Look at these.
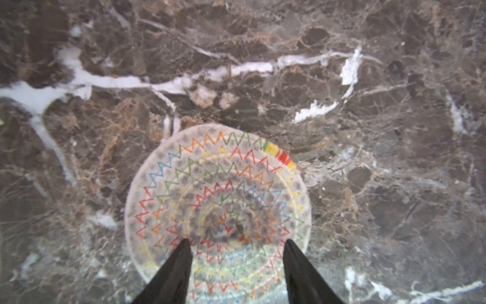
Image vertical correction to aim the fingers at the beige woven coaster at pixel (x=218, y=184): up
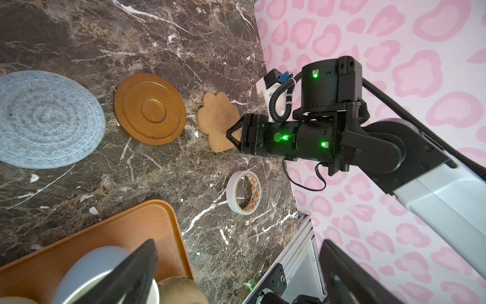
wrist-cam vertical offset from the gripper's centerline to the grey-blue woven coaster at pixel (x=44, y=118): 3 cm up
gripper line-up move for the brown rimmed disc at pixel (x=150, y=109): 14 cm to the left and 2 cm up
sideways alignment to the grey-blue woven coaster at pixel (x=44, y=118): 22 cm to the left
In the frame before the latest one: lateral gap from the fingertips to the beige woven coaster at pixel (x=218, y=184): 1 cm to the left
